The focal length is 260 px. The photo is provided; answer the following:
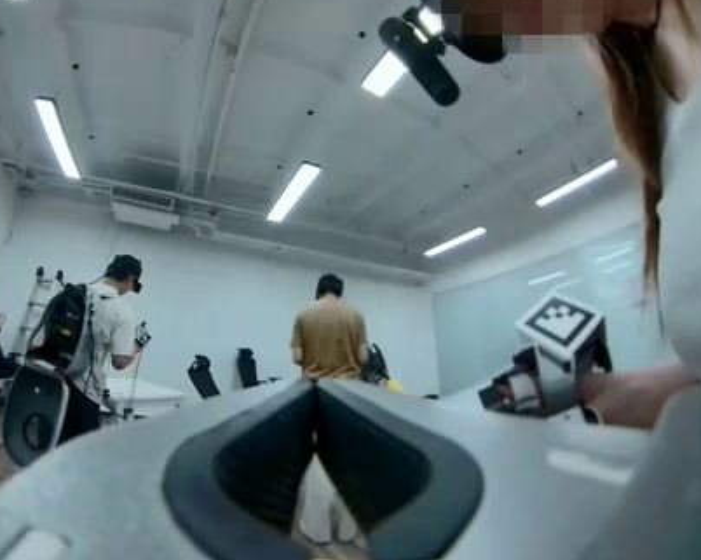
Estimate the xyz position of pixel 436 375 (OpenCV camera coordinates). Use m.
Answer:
(1.790, 1.961, 5.334)

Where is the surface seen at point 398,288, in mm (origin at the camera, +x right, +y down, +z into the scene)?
(960, 179, 5336)

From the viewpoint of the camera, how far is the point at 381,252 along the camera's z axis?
509.2cm

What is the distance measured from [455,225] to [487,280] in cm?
119.9

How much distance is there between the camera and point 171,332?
2874 millimetres

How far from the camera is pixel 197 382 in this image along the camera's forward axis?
2.108 m

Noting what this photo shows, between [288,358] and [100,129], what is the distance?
381.2 cm

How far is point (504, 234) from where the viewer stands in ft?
14.873

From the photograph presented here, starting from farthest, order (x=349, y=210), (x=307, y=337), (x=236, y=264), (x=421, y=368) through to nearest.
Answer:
(x=421, y=368)
(x=349, y=210)
(x=236, y=264)
(x=307, y=337)

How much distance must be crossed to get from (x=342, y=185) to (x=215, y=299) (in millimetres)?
2479

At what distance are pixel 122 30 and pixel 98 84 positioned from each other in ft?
2.170

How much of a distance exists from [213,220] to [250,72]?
1.806 m

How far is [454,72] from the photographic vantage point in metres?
2.086

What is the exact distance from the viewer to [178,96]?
1.768 metres

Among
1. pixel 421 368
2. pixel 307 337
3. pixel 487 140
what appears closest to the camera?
pixel 307 337

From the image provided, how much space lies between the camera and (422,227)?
4.805m

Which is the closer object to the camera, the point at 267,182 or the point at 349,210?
the point at 267,182

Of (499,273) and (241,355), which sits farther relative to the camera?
(499,273)

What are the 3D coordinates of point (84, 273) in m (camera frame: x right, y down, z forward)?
(-3.325, 0.000, 2.307)

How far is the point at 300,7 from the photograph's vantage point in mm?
1352

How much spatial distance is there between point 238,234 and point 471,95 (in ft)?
10.657

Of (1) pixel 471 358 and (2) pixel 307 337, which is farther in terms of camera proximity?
(1) pixel 471 358

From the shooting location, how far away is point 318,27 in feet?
5.034
